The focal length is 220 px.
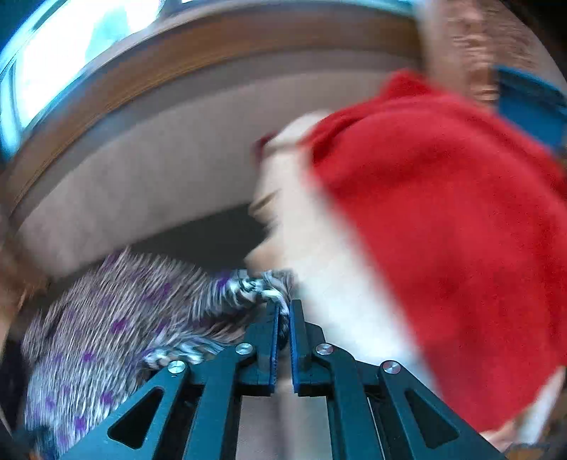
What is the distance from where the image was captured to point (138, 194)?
1.336 ft

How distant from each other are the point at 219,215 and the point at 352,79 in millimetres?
391

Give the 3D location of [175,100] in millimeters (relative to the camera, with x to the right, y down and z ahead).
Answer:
(-194, -265, 304)

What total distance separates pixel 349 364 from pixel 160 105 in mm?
459

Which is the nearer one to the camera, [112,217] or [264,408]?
[264,408]

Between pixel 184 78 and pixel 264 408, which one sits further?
pixel 184 78

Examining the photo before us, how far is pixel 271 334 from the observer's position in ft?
0.286

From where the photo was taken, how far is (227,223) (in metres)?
0.409

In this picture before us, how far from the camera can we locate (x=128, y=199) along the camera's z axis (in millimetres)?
410

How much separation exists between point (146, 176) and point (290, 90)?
1.116 ft

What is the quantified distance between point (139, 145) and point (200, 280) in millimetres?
306

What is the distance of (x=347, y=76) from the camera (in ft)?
1.034

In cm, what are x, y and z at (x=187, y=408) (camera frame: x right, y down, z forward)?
(-3.2, 5.6, 5.4)

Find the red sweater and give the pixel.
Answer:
(443, 230)

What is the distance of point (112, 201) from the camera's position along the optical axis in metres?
0.399

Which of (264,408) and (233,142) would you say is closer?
(264,408)

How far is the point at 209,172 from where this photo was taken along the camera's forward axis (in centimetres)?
41.0

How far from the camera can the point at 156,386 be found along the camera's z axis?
5.1 cm
